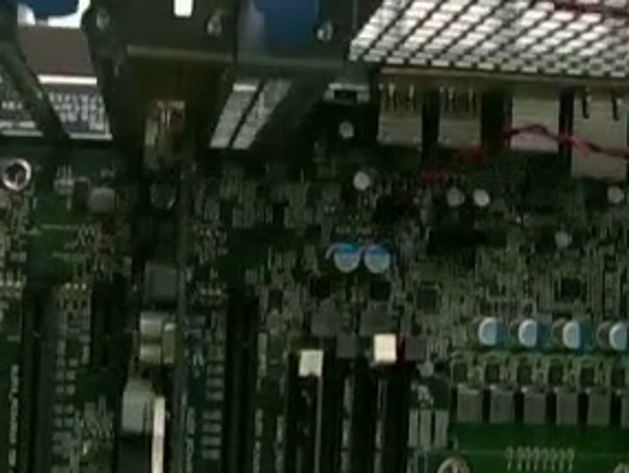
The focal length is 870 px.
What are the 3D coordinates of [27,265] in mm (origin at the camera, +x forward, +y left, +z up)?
(254, 87, -9)

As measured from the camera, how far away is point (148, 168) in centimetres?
26.1

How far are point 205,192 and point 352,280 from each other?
53 millimetres

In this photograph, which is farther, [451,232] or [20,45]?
[451,232]

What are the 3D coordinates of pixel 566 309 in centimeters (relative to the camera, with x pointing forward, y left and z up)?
(28.3, -7.8, -2.3)

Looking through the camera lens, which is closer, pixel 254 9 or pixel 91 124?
pixel 254 9

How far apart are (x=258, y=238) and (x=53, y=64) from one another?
0.344 ft

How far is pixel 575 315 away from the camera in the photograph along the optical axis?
0.283 meters

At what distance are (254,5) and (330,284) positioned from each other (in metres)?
0.131

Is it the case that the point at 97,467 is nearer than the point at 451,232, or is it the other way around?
the point at 97,467

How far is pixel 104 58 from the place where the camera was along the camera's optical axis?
0.167 metres

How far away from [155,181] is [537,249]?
12.2cm

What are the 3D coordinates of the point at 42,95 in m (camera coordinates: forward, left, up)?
(0.201, 0.065, 0.034)

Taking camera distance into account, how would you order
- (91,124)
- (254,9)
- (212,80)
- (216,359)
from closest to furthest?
1. (254,9)
2. (212,80)
3. (91,124)
4. (216,359)

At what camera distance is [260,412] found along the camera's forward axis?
10.32 inches

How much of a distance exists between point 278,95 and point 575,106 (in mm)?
105

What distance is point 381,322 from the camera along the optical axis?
26.8 centimetres

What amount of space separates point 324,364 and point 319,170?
0.195 ft

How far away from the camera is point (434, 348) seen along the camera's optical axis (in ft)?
0.899

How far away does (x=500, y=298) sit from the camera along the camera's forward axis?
0.279 meters

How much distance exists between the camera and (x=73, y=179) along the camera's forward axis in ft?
0.848

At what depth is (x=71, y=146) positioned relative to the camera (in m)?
0.259

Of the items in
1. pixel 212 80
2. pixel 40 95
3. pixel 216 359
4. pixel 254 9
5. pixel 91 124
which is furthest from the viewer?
pixel 216 359
